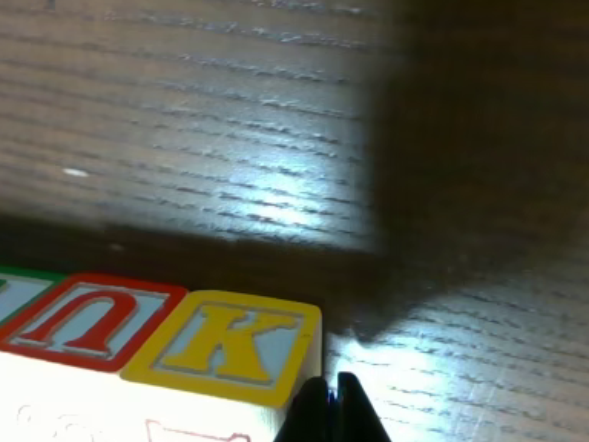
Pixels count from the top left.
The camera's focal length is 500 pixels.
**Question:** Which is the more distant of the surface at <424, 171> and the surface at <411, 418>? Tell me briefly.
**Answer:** It would be the surface at <411, 418>.

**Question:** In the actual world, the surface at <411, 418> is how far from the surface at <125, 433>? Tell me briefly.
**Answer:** Straight line: 6.0 centimeters.

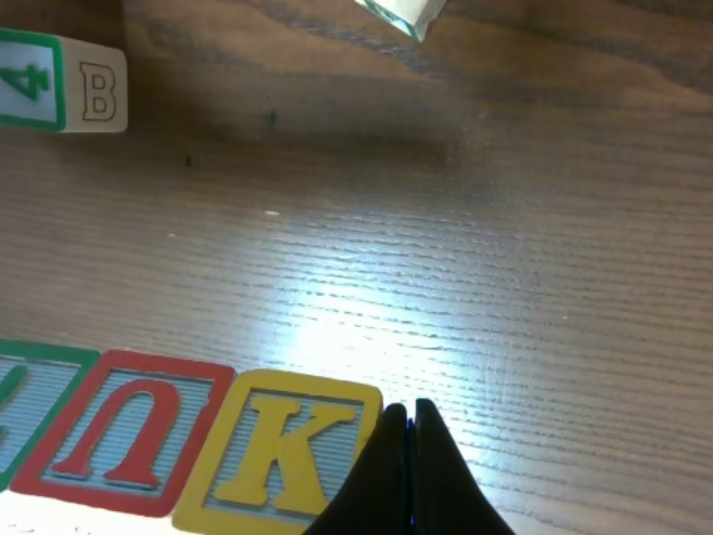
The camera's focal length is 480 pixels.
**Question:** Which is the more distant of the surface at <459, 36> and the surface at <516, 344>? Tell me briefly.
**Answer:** It would be the surface at <516, 344>.

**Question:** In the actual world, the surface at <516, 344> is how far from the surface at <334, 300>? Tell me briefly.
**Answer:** Straight line: 7.2 centimeters.

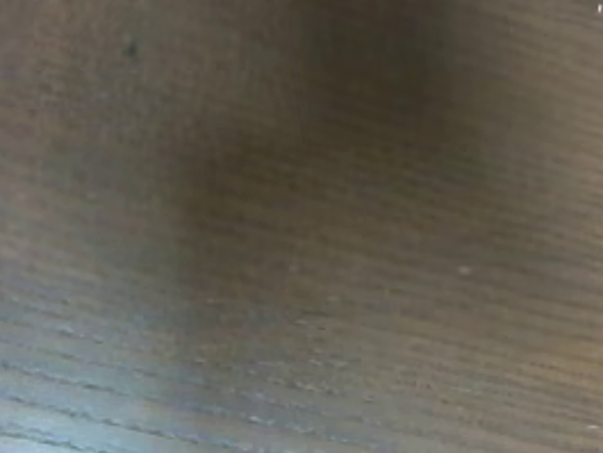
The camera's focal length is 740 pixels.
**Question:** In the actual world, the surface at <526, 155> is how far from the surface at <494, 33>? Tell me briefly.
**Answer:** Straight line: 3.5 centimeters.

